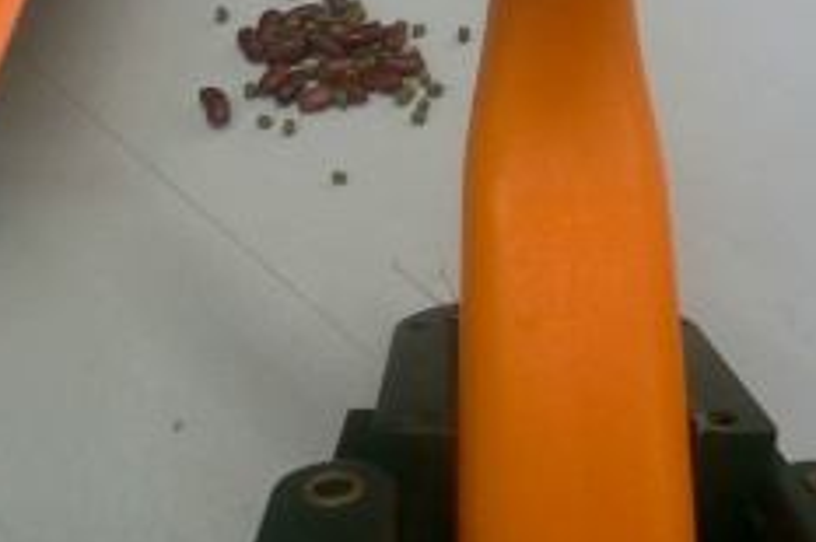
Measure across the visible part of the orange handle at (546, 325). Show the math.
Real size ~ 2.3 cm
Edge pixels: (464, 325), (677, 325)
Size in the image = 677 - 464 = 213 px
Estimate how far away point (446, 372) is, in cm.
9.1
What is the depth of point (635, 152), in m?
0.087
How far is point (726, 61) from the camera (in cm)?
26.0
